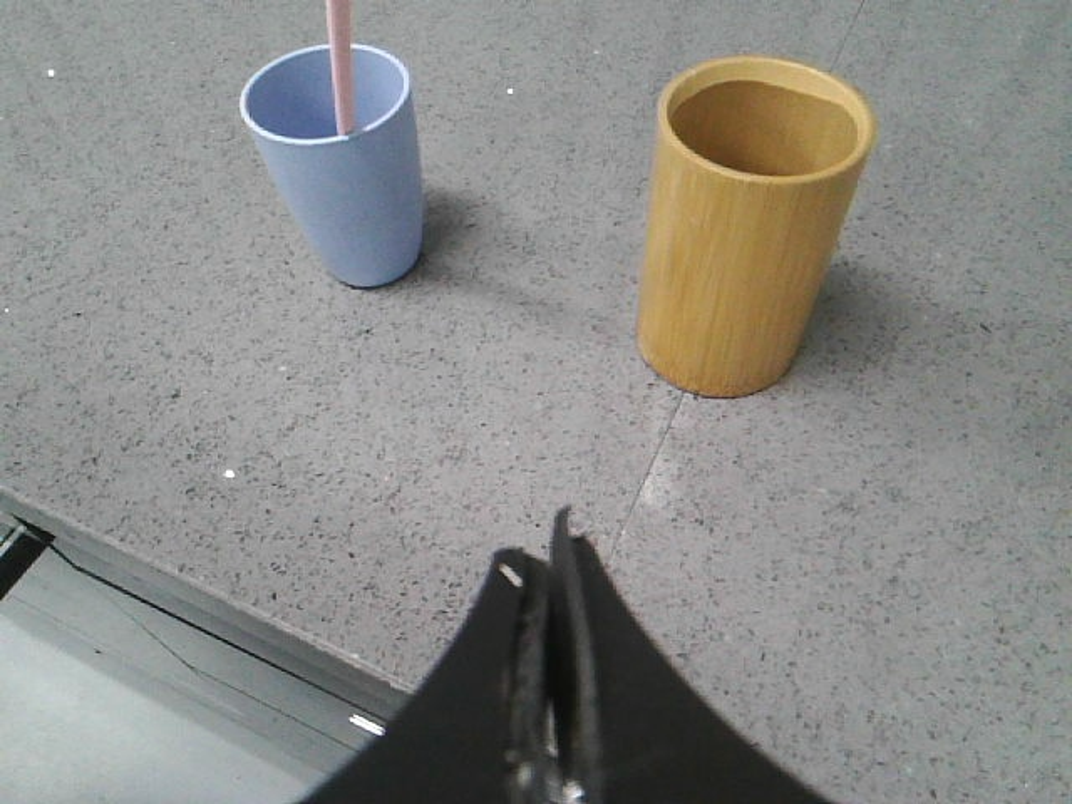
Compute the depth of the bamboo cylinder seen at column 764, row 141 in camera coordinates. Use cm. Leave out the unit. 36.4
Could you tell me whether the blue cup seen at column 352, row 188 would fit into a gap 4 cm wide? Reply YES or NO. NO
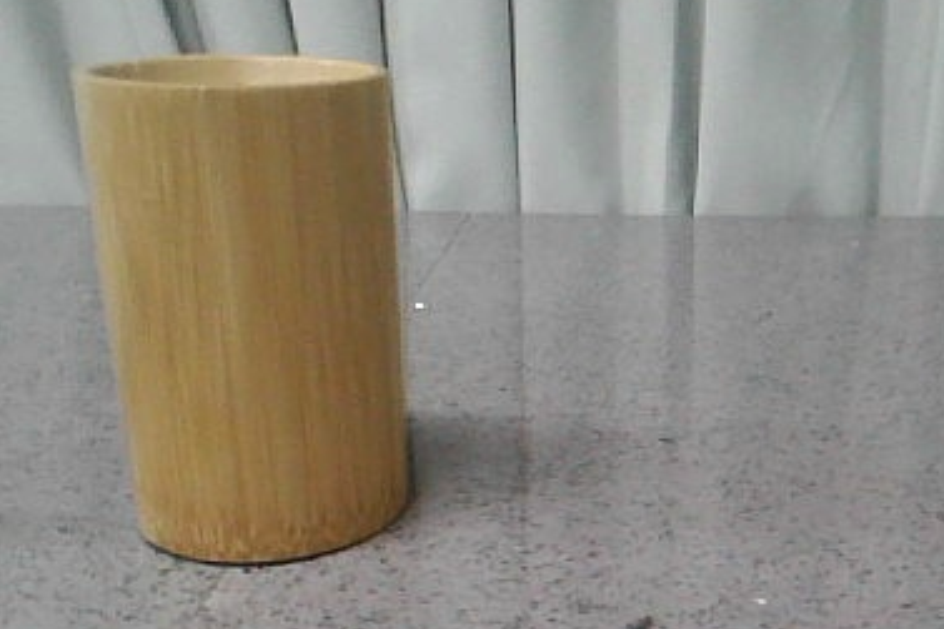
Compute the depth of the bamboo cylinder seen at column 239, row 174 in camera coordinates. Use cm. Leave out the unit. 30.7
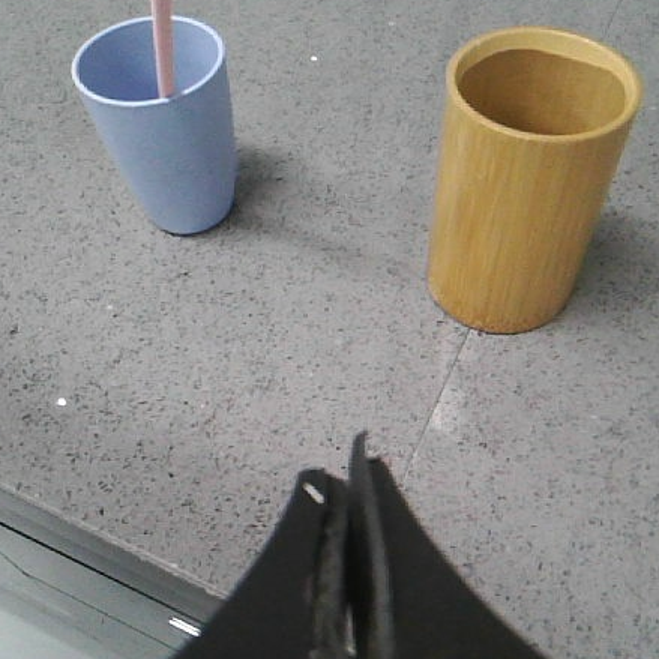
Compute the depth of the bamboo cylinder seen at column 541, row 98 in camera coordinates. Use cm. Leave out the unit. 36.2
